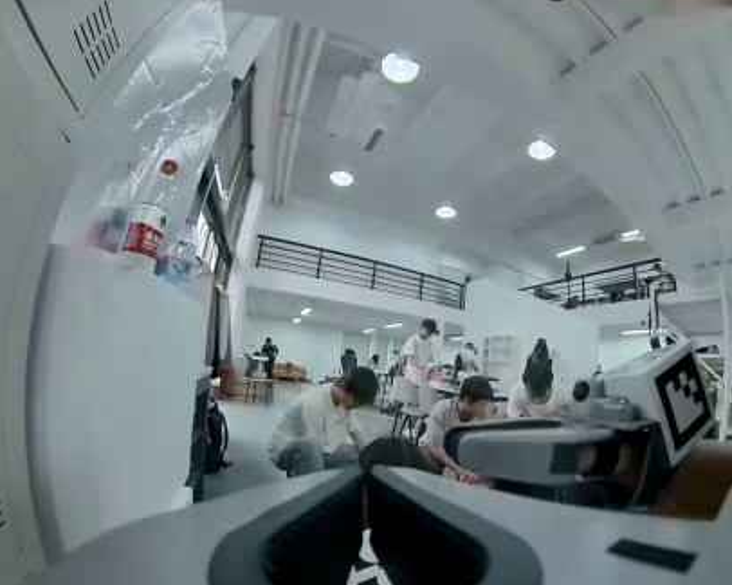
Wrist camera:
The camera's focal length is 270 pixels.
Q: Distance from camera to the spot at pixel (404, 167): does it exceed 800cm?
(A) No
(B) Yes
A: A
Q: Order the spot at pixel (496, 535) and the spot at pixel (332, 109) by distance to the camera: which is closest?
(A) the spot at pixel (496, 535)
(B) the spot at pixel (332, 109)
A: A
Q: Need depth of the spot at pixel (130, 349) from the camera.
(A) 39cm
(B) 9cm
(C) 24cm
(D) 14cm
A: A
